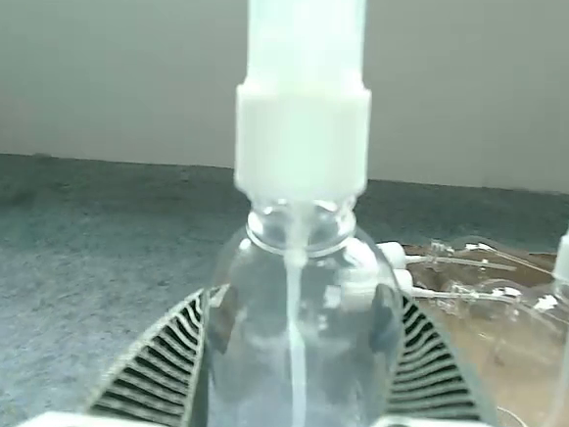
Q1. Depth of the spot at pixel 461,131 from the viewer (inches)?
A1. 17.7 inches.

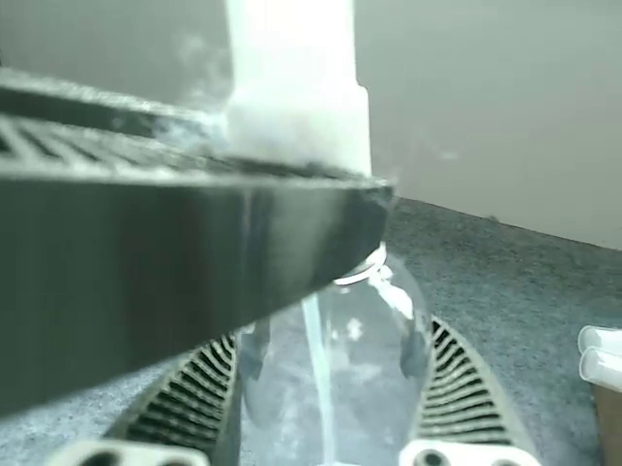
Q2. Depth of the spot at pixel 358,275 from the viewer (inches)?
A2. 3.7 inches.

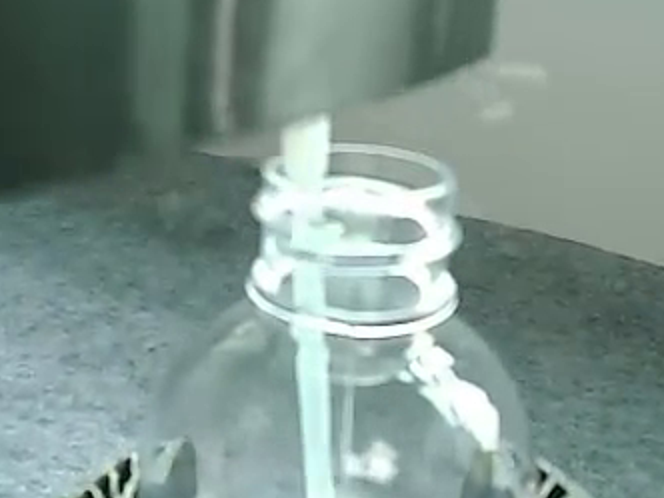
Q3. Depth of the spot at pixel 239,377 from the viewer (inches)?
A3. 4.1 inches.

